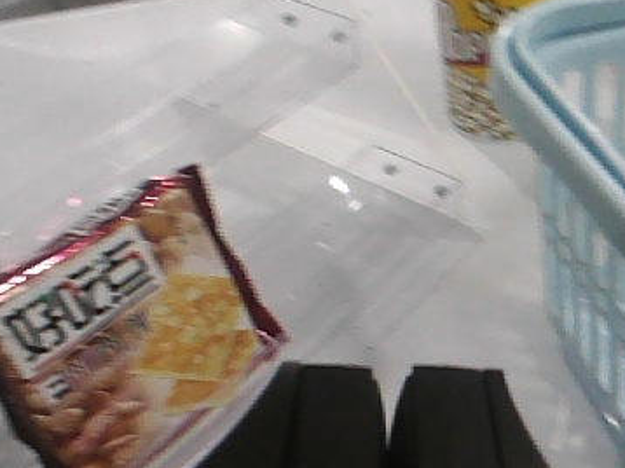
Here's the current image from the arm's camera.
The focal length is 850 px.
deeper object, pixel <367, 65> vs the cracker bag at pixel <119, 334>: Pixel <367, 65>.
